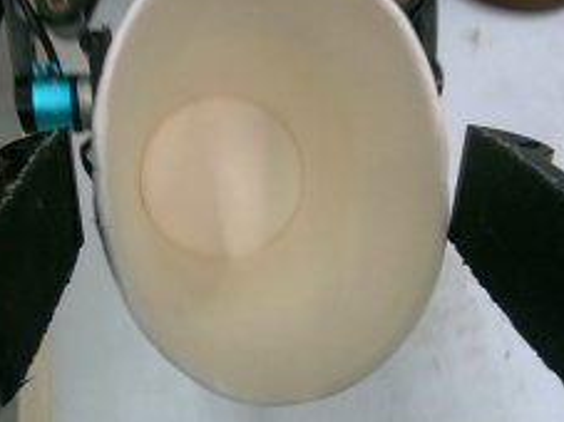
How far does the spot at pixel [83, 35] sit from the spot at pixel [478, 142]? I need it in millimetres. Tell me briefly.
Straight line: 89 millimeters.
What depth would a depth sensor at the camera report for the cup at [269, 179]? I need it in millimetres. Tell me briefly.
Somewhere near 151 millimeters.
Quick one: depth of the spot at pixel [267, 53]? I need it in millimetres. Tell me briefly.
About 127 millimeters from the camera.
Give me the depth of the spot at pixel [286, 160]. I need it in millimetres. Tell me briefly.
Looks like 149 millimeters.
What's the 3D distance the cup at [269, 179] to the spot at pixel [488, 390]? I need it in millimetres. Tell me briefly.
Around 154 millimeters, point to point.
